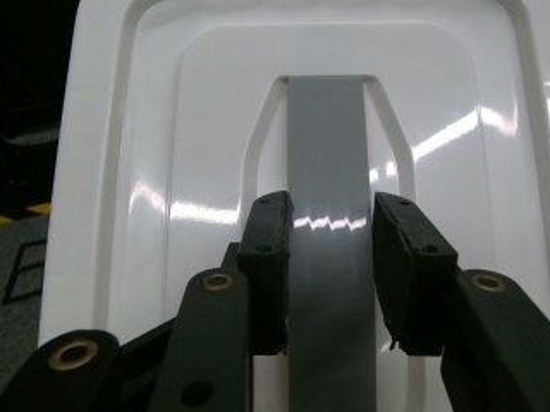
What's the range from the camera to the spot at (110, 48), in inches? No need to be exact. 5 in.
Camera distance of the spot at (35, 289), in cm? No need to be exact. 105 cm.
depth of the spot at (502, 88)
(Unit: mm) 132 mm.
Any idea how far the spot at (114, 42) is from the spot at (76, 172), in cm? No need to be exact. 6 cm.
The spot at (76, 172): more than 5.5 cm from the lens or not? Yes.
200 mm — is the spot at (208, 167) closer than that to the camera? Yes.
